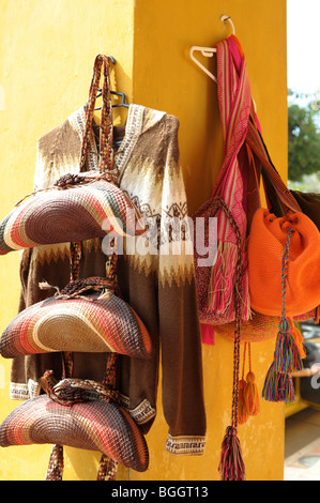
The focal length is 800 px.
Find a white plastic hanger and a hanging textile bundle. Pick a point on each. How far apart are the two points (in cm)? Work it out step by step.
White plastic hanger: at (209, 49), depth ≈ 226.3 cm
Hanging textile bundle: at (231, 196), depth ≈ 215.5 cm
Gap in the image plane ≈ 42.3 cm
Depth gap = 226.3 − 215.5 = 10.8 cm
Distance = √(gap in the image plane² + depth gap²) = √(42.3² + 10.8²) = 43.7 cm
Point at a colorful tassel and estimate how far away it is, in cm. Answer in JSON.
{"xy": [231, 457], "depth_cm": 201.9}
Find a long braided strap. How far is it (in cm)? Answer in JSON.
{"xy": [231, 440], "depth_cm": 203.5}
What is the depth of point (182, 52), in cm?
221.4
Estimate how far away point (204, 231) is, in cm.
213.4
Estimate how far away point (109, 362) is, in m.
1.977
